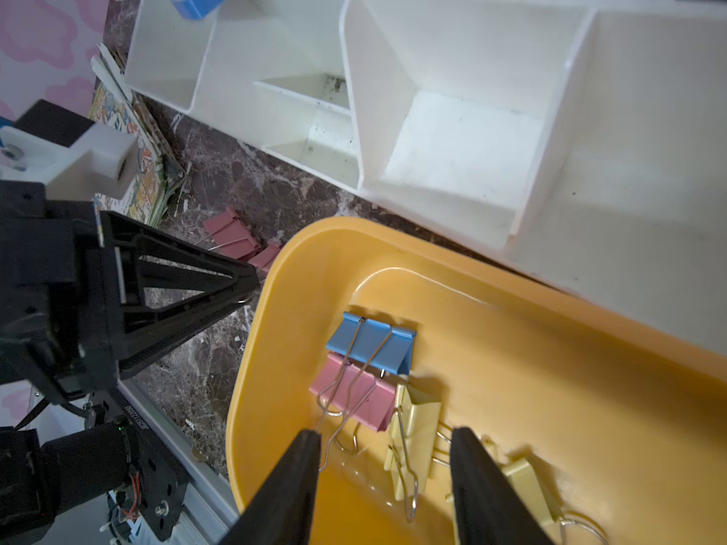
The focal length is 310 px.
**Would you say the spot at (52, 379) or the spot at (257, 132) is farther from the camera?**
The spot at (257, 132)

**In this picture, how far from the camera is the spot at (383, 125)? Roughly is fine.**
About 6 inches

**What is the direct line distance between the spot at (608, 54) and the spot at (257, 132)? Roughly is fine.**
About 7 inches

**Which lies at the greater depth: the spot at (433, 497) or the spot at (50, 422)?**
The spot at (50, 422)

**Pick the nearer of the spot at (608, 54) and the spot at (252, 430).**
The spot at (608, 54)

